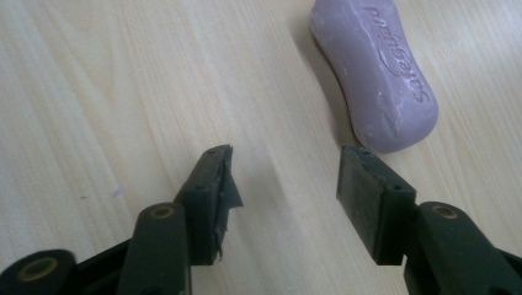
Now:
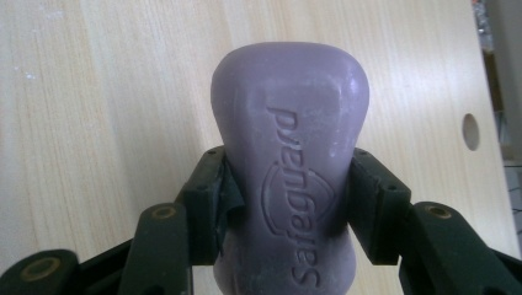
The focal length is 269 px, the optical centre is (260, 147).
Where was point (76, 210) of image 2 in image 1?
[183, 122]
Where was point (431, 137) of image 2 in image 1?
out of view
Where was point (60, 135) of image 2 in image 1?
[160, 52]
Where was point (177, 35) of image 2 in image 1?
out of view
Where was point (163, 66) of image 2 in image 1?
out of view
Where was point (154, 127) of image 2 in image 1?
[240, 40]
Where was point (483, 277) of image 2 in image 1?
on the gripper
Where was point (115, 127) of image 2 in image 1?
[205, 42]
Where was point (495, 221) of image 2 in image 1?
out of view
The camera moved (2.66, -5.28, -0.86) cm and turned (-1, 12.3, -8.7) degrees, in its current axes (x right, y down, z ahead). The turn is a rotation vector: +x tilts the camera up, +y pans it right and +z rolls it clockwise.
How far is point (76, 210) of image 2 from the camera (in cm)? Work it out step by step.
Match in image 1: (183, 122)
Lens distortion: small
Corrected for the turn = (183, 122) rotated by (1, -12.3, 8.7) degrees = (121, 98)
Disparity in y = 98 - 210 = -112 px
Pixels from centre = 98 - 147 = -49 px
Depth = (focal length * move down - pixels from centre * move ahead) / disparity = (269 * (-5.28) - (-49) * (-0.86)) / (-112) = (-1420.32 - 42.14) / (-112) = -1462.46 / (-112) = 13.1 cm
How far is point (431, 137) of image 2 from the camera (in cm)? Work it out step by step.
Match in image 1: out of view, so can't triangulate
Depth ≈ 29.9 cm
